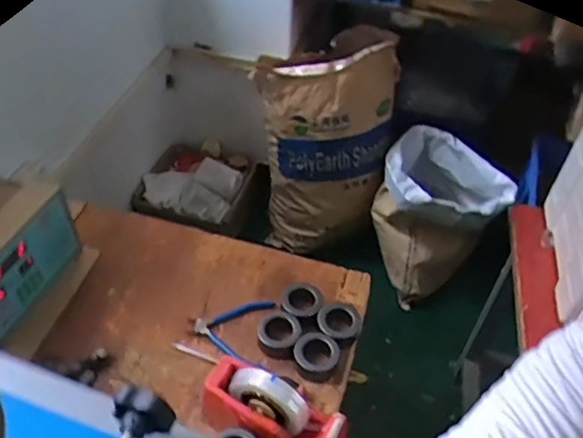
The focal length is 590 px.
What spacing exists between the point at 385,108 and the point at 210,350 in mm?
902

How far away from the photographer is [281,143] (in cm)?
158.8

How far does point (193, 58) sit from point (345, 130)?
0.52 m

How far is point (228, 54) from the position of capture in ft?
5.42

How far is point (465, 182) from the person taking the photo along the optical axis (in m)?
1.72

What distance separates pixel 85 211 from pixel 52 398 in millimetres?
513

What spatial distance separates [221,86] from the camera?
1.74 metres

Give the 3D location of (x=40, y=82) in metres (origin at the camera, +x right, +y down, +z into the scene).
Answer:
(-0.821, -0.444, 1.916)

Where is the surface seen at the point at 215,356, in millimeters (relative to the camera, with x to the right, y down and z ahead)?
(-117, 212, 903)

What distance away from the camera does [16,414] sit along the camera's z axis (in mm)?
604

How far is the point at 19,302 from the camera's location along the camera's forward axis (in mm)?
897

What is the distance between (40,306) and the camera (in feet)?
3.07

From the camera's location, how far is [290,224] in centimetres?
180.8

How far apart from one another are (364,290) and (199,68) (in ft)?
3.28

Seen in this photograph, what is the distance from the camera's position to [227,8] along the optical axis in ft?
5.12

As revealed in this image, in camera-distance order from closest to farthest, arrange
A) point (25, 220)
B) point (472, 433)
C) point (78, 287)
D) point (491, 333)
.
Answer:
point (472, 433) < point (25, 220) < point (78, 287) < point (491, 333)

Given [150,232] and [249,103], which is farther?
[249,103]

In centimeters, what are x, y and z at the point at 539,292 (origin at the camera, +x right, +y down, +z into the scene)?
(41.0, 12.2, 97.3)

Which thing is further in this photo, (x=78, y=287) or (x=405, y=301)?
(x=405, y=301)

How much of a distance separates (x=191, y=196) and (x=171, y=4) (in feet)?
1.78

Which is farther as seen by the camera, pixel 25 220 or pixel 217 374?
pixel 25 220

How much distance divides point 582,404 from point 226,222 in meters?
1.46

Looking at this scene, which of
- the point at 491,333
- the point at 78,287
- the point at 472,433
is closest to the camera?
the point at 472,433
